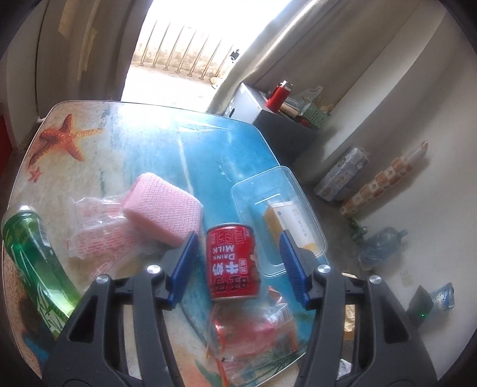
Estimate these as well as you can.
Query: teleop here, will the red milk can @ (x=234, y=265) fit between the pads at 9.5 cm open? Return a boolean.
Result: True
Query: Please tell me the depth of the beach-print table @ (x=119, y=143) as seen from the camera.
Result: Roughly 27.0 cm from the viewpoint.
